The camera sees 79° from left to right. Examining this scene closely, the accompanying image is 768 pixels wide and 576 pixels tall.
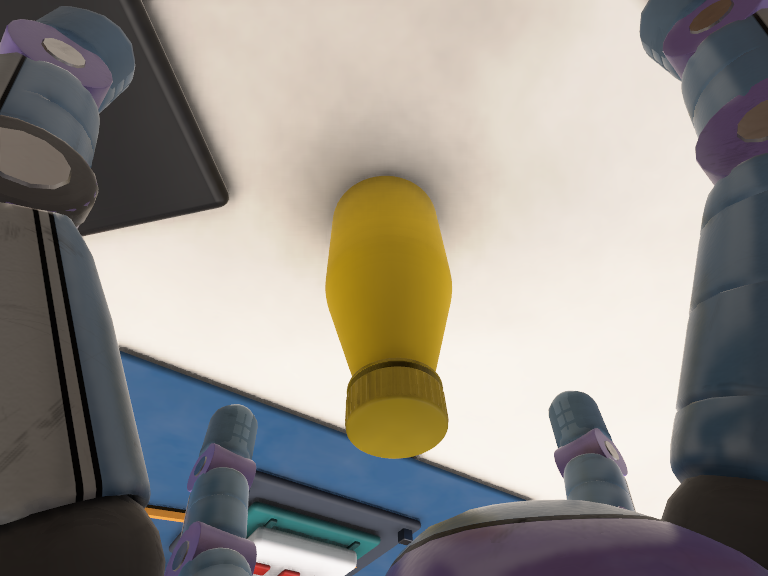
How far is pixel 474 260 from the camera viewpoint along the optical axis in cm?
26.4

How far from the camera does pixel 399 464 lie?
37.2cm

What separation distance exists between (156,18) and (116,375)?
0.592ft

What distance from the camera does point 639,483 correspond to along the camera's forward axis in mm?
416

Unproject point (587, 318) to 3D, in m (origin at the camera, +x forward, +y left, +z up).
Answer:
(0.293, -0.127, -0.019)

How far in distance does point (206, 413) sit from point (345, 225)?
0.200 meters

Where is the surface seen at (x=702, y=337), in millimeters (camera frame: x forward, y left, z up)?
(61, -42, -6)

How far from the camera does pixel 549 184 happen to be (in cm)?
23.7

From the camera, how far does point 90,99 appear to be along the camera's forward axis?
9.9 centimetres

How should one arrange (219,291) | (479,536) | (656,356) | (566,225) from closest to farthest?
1. (479,536)
2. (566,225)
3. (219,291)
4. (656,356)

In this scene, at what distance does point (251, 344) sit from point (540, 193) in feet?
0.637

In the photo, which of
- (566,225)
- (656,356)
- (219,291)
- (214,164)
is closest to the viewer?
(214,164)

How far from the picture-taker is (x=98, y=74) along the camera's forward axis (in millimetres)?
104

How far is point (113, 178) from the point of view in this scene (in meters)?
0.217

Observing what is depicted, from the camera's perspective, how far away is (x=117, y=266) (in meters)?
0.260

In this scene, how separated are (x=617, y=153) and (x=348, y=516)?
348mm

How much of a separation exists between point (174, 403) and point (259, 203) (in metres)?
0.166

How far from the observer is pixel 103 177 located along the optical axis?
216 millimetres

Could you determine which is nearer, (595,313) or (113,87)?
(113,87)

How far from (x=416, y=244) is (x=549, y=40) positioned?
0.344 ft

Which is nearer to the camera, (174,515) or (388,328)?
(388,328)

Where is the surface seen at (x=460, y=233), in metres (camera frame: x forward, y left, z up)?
(0.253, -0.041, 0.029)

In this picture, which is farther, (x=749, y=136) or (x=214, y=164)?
(x=214, y=164)
